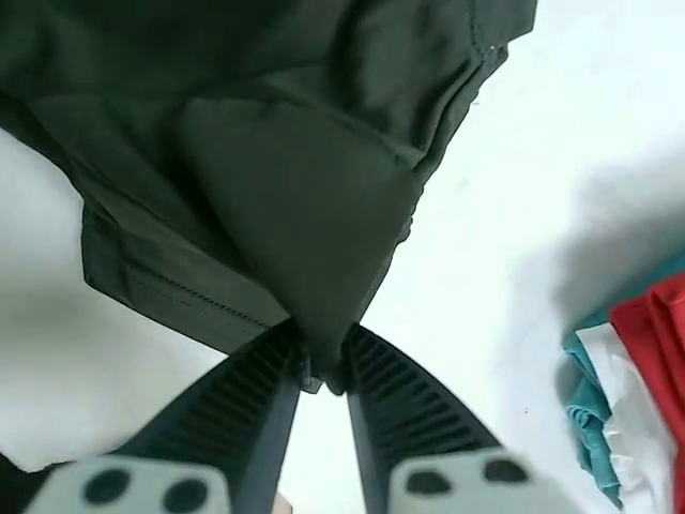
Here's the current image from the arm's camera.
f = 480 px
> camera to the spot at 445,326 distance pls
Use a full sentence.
Along the camera's viewing axis, the spot at 445,326 is 21.8 centimeters out.
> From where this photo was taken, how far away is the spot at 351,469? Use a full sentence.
In this image, the depth of the spot at 351,469 is roughly 23.4 centimeters.
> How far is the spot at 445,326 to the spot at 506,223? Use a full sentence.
The distance of the spot at 445,326 from the spot at 506,223 is about 5.3 centimeters.
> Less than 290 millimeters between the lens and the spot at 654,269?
yes
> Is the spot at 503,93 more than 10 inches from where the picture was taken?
no
